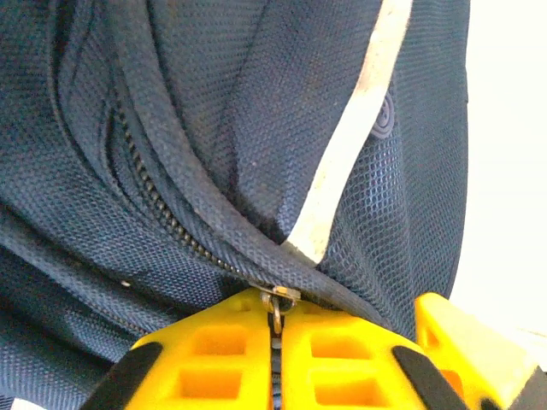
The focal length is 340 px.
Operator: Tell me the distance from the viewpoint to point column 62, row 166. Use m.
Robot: 0.072 m
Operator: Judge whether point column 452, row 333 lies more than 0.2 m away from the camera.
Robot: no
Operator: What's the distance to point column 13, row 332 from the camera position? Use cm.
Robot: 8.5 cm
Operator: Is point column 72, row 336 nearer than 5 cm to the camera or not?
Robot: no
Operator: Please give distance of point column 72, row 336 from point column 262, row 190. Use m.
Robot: 0.066 m
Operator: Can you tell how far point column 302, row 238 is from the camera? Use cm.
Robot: 7.4 cm
